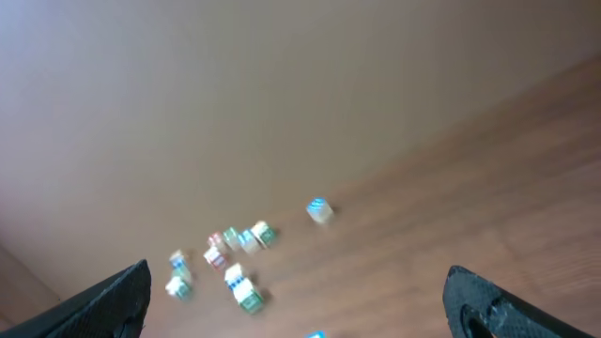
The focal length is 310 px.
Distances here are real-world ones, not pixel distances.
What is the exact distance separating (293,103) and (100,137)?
43.8cm

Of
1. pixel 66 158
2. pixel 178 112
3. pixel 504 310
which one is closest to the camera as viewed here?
pixel 504 310

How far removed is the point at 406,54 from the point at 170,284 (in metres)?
0.631

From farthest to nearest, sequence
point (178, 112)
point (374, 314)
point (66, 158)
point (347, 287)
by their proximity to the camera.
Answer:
point (66, 158), point (178, 112), point (347, 287), point (374, 314)

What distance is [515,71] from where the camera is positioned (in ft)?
1.738

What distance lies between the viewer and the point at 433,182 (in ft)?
1.528

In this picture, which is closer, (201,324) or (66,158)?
(201,324)

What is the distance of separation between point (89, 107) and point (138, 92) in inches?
4.81

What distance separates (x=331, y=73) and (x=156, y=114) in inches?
14.51

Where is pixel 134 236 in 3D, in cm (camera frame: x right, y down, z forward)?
(-42.0, 17.6, 78.0)

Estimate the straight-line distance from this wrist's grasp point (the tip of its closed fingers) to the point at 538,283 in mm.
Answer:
274

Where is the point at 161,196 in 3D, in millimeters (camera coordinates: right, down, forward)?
(-321, 68, 718)

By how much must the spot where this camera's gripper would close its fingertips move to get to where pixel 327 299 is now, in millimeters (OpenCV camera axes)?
(37, 132, 288)

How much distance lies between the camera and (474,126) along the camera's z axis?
53.5cm

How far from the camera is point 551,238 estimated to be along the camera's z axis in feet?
0.938

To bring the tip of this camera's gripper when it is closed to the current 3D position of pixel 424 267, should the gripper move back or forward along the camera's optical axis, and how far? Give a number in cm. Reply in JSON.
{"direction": "forward", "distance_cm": 24.7}

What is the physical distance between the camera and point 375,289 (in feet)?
1.160

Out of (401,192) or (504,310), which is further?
(401,192)

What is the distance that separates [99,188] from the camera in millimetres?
725

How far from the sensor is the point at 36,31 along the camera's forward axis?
1.909ft

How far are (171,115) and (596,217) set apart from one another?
66.0 centimetres

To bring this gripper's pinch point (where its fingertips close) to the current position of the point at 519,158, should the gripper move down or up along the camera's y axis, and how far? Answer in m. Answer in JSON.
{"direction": "up", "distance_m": 0.048}

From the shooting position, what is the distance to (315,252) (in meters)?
0.484

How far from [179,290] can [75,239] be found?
0.406m

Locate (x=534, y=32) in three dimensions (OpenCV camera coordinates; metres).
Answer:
(0.394, -0.225, 0.502)

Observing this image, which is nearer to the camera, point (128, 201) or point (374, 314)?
point (374, 314)

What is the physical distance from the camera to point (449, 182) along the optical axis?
444mm
